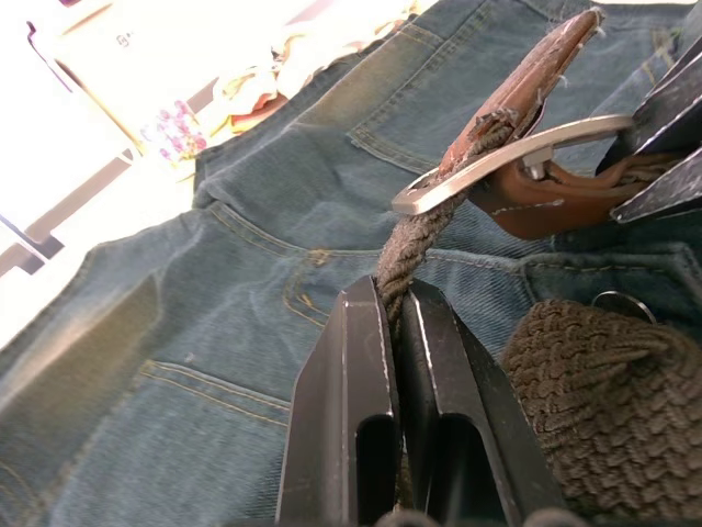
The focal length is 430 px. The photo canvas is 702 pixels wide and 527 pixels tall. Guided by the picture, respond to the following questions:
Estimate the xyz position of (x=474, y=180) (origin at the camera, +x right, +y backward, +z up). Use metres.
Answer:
(0.023, -0.082, 0.015)

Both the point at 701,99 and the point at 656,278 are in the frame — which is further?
the point at 656,278

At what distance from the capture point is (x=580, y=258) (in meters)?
0.127

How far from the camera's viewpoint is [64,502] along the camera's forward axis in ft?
0.622

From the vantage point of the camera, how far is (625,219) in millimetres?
97

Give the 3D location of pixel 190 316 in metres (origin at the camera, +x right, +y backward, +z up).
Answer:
(-0.094, -0.246, -0.032)

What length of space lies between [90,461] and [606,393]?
21.9 cm

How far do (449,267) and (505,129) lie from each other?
0.289ft

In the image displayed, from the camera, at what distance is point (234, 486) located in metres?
0.152

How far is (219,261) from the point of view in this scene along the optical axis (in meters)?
0.262

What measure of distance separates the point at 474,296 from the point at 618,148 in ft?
0.222

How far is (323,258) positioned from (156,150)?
303mm

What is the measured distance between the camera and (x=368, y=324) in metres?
0.071

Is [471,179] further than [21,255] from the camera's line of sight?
No

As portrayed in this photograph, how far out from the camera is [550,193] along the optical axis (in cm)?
9.4

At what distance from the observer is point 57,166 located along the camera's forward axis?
24.34 inches

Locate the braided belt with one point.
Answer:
(411, 247)

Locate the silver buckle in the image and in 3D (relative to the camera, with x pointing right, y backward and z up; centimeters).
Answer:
[493, 160], at (2.6, -8.1, 1.9)
